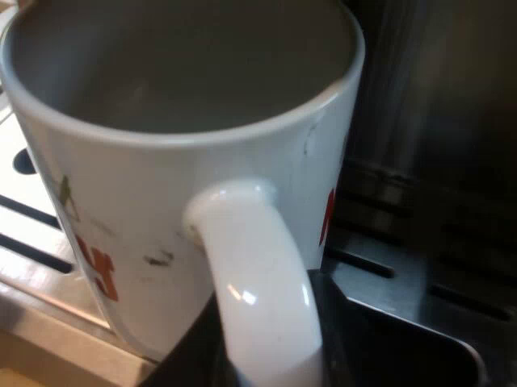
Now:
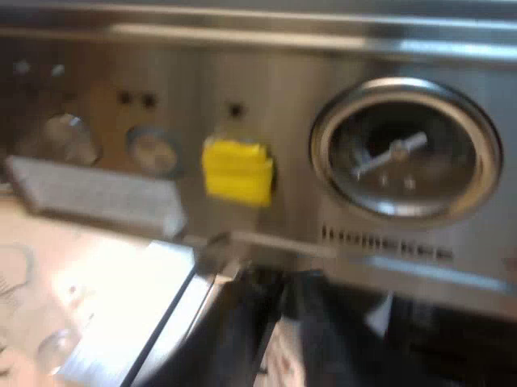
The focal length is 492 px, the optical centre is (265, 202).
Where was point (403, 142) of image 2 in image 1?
out of view
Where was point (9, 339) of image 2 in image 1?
out of view
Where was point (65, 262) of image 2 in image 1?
out of view
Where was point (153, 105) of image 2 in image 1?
out of view
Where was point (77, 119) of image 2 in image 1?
out of view
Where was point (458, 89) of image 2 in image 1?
out of view
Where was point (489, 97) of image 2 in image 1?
out of view
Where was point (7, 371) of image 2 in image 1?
out of view
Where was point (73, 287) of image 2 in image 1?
out of view
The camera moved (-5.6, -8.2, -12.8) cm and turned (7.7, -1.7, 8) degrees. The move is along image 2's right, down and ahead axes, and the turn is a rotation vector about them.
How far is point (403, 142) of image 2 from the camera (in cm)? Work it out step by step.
Match in image 1: out of view, so can't triangulate
Depth by eye ≈ 13.3 cm
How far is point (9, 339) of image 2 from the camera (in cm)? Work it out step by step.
Match in image 1: out of view, so can't triangulate
Depth by eye ≈ 42.6 cm
